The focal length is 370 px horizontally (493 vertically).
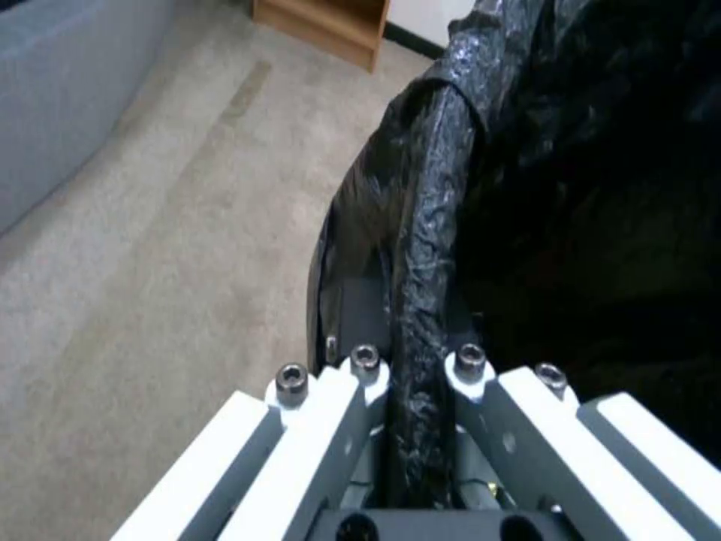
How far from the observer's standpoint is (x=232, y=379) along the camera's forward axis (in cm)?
46.5

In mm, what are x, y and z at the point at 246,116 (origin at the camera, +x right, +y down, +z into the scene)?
(-252, -251, 813)

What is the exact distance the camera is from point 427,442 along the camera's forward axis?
3.44 inches

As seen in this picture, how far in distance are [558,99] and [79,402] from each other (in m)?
0.481

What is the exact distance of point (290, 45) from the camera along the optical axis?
109.7 cm

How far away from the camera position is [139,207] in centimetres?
57.6

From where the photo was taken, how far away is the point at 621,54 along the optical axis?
16.5 centimetres

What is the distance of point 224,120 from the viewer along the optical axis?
0.780 meters

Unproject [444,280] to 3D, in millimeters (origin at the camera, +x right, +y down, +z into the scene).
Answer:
(22, 3, 98)

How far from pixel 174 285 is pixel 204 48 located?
61.0cm

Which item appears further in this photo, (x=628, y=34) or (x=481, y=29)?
(x=628, y=34)

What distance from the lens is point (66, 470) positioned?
0.353m

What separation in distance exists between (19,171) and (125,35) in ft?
0.902

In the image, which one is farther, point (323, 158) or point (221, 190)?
point (323, 158)

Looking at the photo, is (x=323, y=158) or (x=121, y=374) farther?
(x=323, y=158)

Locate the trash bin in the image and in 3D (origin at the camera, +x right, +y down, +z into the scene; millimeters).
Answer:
[420,248], at (16, -4, 98)

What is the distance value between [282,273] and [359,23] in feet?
2.789

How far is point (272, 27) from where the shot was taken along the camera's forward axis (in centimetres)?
113.3
